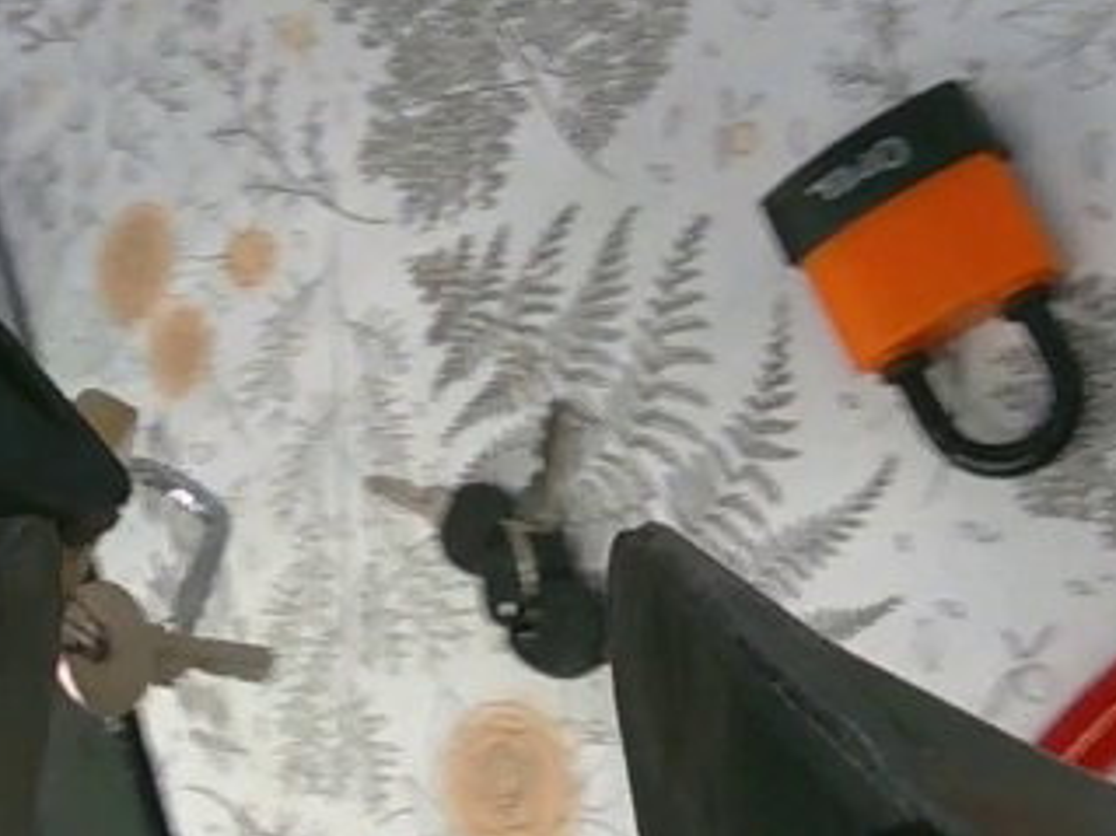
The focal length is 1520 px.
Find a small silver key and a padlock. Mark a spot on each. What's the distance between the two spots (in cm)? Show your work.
Small silver key: pixel (127, 659), depth ≈ 18.2 cm
Padlock: pixel (911, 232), depth ≈ 28.6 cm
Difference across the image ≈ 14.6 cm
Depth difference = 28.6 − 18.2 = 10.4 cm
Total distance = √(difference across the image² + depth difference²) = √(14.6² + 10.4²) = 17.9 cm
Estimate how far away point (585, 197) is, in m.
0.37
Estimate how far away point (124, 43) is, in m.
0.51
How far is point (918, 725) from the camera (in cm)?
9.1
